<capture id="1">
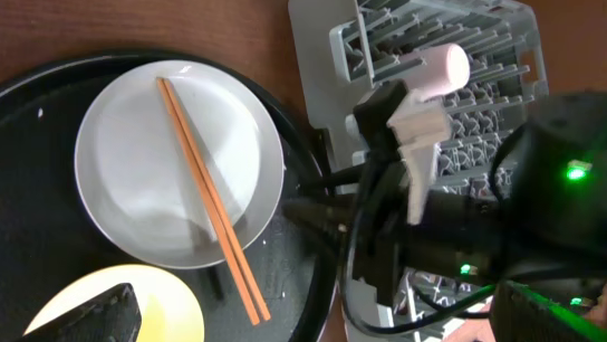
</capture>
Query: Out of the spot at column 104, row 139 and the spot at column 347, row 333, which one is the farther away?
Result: The spot at column 347, row 333.
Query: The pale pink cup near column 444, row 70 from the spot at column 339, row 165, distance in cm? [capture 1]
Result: About 18.1 centimeters.
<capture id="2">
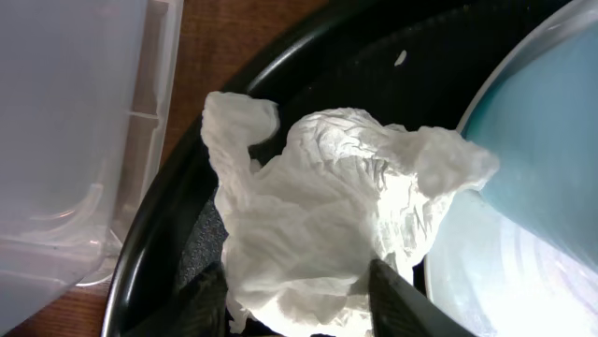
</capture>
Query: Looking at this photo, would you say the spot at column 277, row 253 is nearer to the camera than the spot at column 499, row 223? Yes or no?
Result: Yes.
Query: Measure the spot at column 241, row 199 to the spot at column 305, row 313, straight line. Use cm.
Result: About 3.8 centimeters.
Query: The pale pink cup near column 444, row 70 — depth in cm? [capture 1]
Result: About 44.2 centimeters.
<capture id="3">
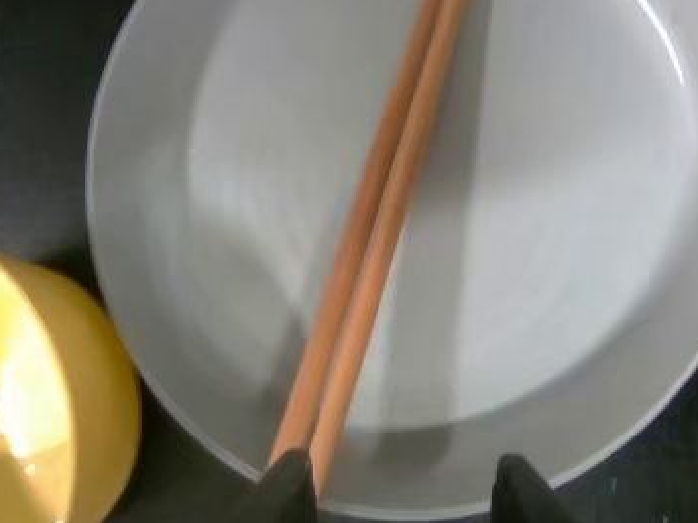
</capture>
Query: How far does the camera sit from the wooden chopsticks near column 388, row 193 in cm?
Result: About 17.4 centimeters.
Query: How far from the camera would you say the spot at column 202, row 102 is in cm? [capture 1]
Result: About 35.9 centimeters.
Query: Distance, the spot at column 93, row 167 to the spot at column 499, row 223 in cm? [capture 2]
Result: About 16.7 centimeters.
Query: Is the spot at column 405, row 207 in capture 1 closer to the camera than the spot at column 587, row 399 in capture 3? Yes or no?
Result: No.
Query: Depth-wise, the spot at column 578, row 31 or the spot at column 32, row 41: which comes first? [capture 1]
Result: The spot at column 32, row 41.
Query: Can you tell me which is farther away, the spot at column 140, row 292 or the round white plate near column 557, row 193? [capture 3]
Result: The spot at column 140, row 292.
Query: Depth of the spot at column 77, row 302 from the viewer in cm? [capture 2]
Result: About 13.4 centimeters.
